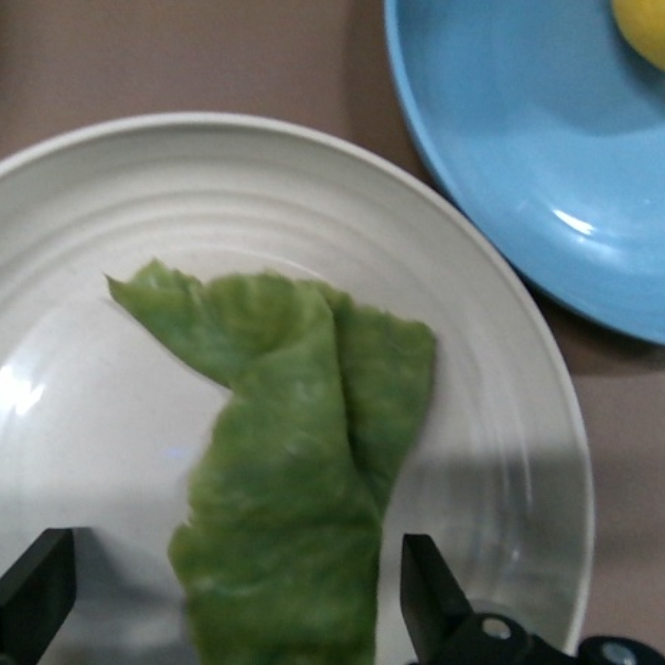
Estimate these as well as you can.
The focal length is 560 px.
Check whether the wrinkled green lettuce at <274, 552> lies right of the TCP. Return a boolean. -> True
